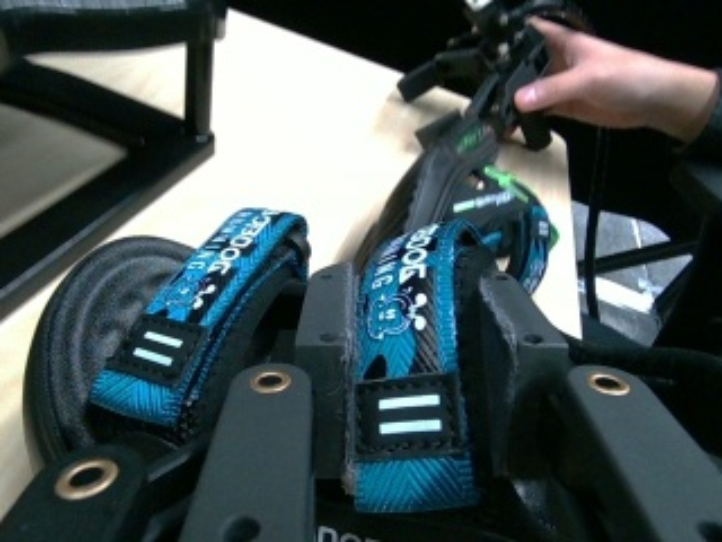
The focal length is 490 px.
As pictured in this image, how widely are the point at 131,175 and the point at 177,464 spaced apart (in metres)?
0.255

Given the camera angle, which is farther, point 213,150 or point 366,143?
point 366,143

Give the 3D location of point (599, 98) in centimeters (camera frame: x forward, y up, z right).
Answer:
(37.7, 13.4, 18.5)

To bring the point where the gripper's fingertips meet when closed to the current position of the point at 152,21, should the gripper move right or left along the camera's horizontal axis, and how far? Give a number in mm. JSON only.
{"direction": "left", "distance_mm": 99}

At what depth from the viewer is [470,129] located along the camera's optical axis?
29.0cm

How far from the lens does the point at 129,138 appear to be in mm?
311

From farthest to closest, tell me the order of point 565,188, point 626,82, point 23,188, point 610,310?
point 610,310
point 565,188
point 626,82
point 23,188

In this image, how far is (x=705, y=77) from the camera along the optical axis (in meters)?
0.372

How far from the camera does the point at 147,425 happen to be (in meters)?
0.092

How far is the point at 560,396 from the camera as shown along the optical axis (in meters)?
0.072

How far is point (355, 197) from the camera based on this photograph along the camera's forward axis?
0.341 metres

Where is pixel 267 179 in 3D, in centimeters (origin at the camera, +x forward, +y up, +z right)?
(32.9, 6.1, -6.3)

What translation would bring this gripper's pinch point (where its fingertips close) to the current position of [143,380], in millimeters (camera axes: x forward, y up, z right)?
(-20, -13, -52)

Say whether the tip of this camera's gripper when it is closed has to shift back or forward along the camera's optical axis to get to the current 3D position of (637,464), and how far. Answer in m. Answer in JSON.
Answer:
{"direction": "back", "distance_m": 0.059}

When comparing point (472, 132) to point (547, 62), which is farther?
point (547, 62)

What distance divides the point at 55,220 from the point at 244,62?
267 millimetres

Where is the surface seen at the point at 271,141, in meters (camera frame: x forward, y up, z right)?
(0.364, 0.096, -0.066)

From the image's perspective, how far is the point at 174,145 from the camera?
309 mm

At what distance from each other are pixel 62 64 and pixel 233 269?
1.132 feet

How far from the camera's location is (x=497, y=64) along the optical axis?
388 millimetres

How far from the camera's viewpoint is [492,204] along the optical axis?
0.776 feet

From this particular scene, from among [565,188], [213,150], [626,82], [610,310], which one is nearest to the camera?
[213,150]

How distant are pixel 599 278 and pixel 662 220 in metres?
0.241

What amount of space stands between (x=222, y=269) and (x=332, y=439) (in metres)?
0.056

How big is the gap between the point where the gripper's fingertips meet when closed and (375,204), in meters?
0.235

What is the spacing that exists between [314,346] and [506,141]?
441mm

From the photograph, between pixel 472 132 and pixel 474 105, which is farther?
pixel 474 105
